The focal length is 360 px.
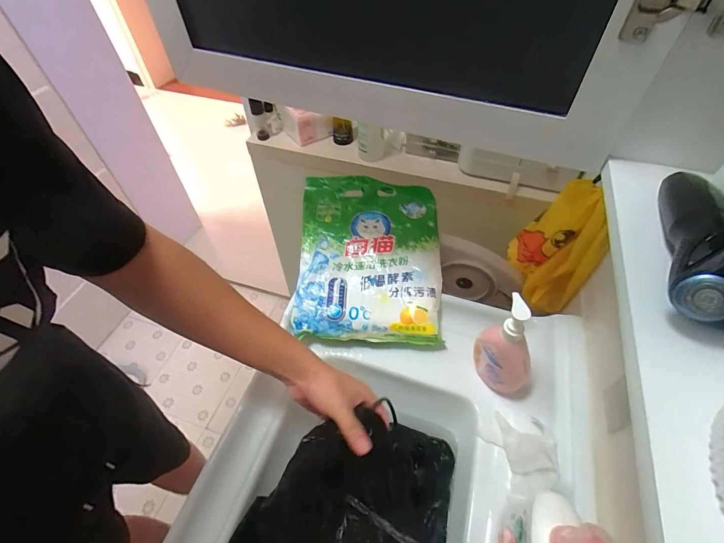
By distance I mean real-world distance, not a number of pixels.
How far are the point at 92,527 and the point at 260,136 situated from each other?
2.757ft

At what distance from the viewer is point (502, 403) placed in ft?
1.828

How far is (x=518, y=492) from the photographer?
47.2 cm

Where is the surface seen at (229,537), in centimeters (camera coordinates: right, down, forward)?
(-16.9, 33.9, 46.5)

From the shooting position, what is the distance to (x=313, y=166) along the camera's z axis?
0.895 meters

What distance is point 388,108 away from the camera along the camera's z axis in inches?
16.36

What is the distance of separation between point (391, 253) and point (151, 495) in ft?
3.809

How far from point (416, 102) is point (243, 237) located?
169.6 centimetres

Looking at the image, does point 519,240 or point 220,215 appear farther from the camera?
point 220,215

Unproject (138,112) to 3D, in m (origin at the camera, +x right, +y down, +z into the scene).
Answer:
(-0.853, -0.611, 1.375)

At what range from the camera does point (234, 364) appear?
145.3 cm

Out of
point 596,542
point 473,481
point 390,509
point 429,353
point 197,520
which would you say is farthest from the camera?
point 429,353

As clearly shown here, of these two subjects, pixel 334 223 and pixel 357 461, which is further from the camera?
pixel 334 223

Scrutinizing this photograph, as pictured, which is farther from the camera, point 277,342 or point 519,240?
point 519,240

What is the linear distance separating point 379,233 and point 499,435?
383 millimetres

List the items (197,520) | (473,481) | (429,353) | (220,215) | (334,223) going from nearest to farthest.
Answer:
(197,520), (473,481), (429,353), (334,223), (220,215)

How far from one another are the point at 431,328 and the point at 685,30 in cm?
45.8

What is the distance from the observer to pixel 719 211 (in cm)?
23.5

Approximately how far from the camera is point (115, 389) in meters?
0.613

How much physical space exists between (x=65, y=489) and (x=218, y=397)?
896 mm

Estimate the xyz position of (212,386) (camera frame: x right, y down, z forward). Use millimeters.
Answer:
(-574, 438, 1389)

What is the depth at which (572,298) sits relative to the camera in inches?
24.76

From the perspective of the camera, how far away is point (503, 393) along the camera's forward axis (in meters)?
0.564
